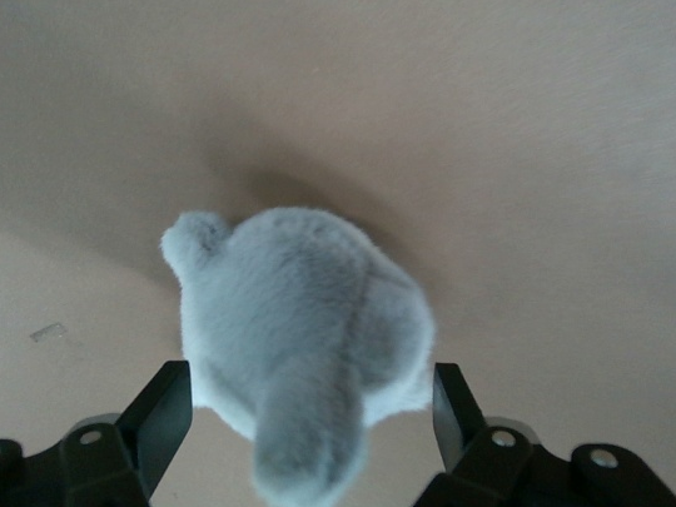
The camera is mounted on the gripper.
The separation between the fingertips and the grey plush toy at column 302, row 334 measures 4.0cm.
